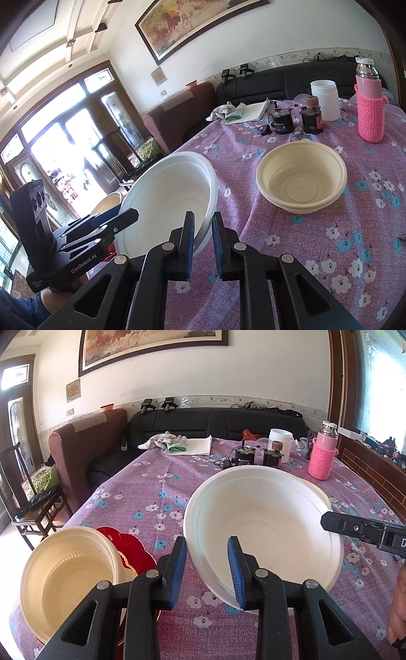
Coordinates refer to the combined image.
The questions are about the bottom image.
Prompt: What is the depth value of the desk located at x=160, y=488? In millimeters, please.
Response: 393

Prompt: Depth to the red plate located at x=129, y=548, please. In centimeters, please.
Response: 19.7

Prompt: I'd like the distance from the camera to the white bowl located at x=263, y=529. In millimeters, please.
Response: 171

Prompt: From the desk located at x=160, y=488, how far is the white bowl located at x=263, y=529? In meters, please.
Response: 0.283

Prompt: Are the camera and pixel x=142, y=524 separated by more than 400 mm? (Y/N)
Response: N

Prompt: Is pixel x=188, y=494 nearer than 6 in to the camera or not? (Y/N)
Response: N

